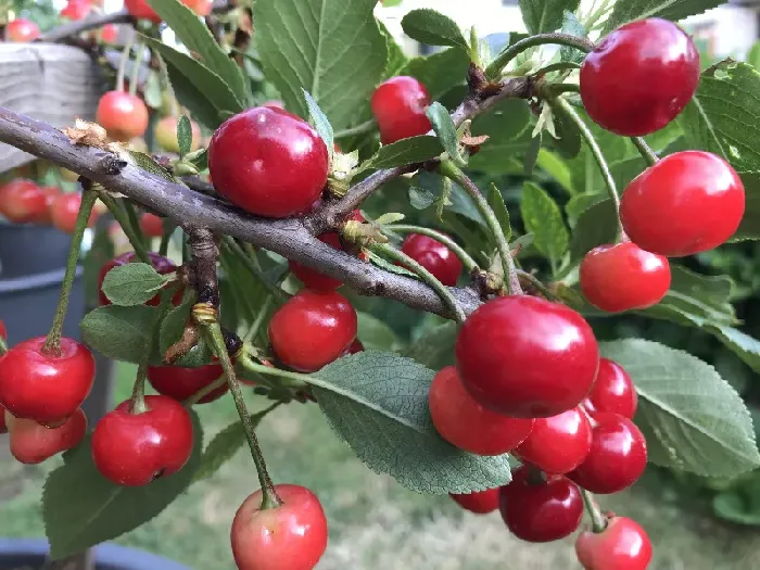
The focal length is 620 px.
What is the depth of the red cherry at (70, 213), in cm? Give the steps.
Edges: (49, 212), (96, 212)
Real span ~ 2.0 cm
Apparent span = 96 - 49 = 47 px
Distance = focal length * real span / apparent span = 620 * 2.0 / 47 = 26.4 cm
